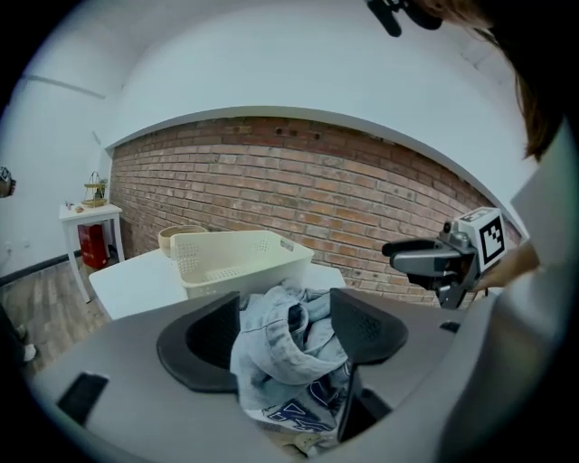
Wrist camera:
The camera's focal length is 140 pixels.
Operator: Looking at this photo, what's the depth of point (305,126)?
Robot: It's roughly 58.6cm from the lens.
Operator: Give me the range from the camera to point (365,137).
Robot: I'd say 55.0cm.
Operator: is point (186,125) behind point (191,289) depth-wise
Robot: yes
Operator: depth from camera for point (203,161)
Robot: Roughly 70.1cm.
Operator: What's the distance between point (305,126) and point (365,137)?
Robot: Best guess: 30.9cm.
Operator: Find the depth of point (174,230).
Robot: Estimated at 51.4cm.
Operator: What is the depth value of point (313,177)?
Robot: Somewhere near 62.8cm.
